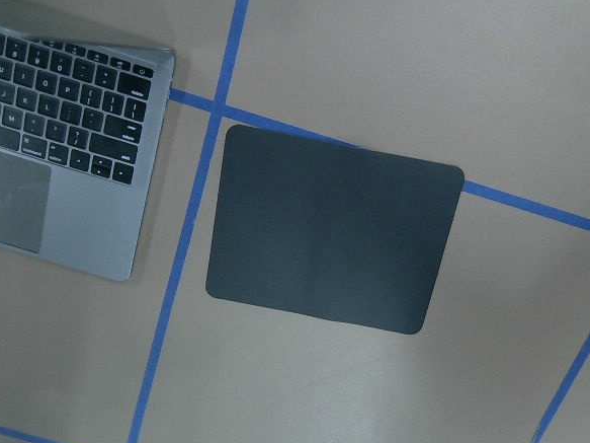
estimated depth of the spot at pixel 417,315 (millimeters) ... 442
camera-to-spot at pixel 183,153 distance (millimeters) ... 411
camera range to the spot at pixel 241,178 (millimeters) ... 414
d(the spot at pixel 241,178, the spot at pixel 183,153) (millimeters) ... 55
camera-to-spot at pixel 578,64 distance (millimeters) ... 374
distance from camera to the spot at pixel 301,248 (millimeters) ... 430
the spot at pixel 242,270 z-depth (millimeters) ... 439
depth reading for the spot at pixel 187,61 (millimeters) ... 389
